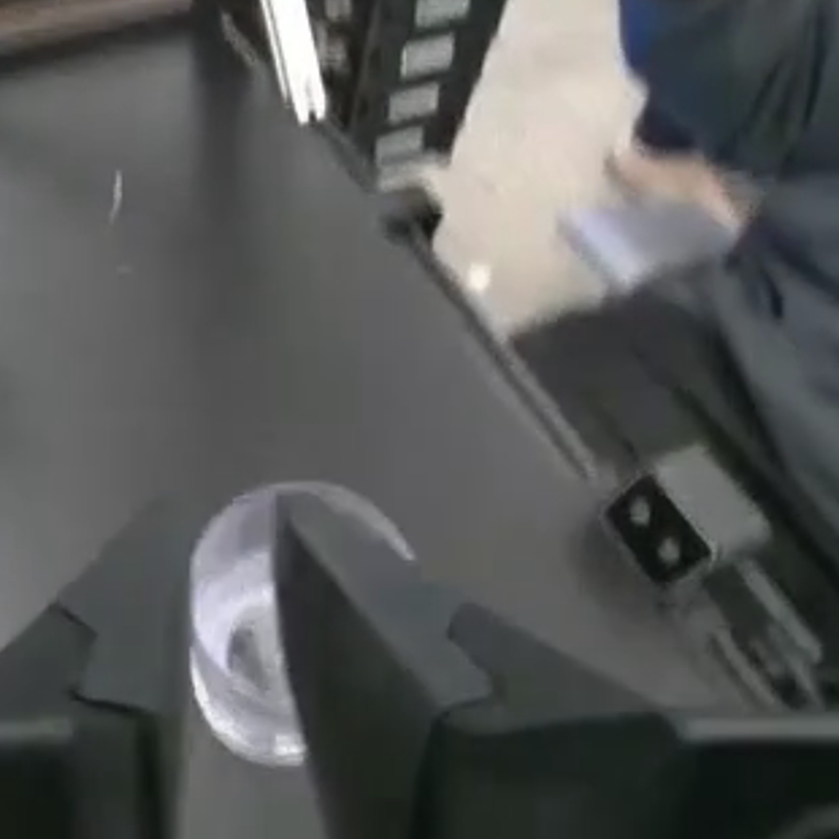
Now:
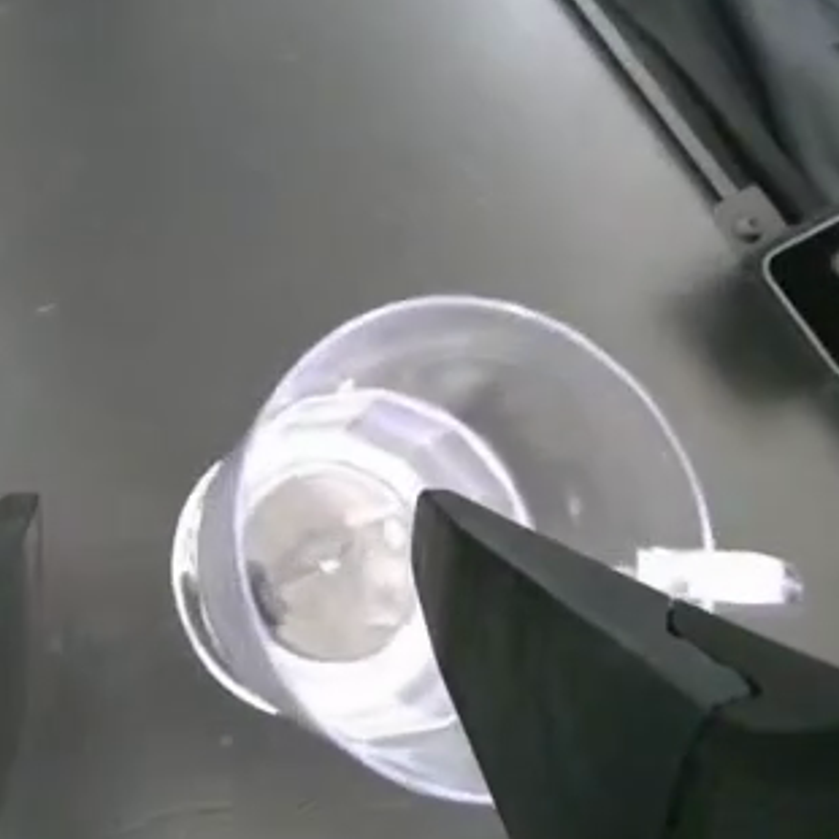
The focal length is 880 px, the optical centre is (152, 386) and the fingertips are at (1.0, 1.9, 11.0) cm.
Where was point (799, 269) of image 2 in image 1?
[618, 518]
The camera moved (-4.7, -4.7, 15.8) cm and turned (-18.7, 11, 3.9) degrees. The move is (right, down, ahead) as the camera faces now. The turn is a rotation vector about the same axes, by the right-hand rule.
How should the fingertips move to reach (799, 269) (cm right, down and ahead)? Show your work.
Same point in image 1: (618, 518)
Lens distortion: small
Corrected for the turn = (618, 518) rotated by (18.7, -11, -3.9) degrees = (420, 204)
Disparity in x = 420 - 799 = -379 px
Pixels from centre = 420 - 152 = 268 px
Depth = (focal length * move right - pixels from centre * move ahead) / disparity = (880 * (-4.7) - 268 * 15.8) / (-379) = (-4136 - 4234.4) / (-379) = -8370.4 / (-379) = 22.1 cm
Right of the camera ~ 16.5 cm
Down from the camera ~ -3.0 cm
From the fingertips = (right, down, depth) - fingertips = (16.5, -3.0, 22.1) - (1.0, 1.9, 11.0) = (15.5, -4.9, 11.1) cm
Would the fingertips close on that exact spot? no
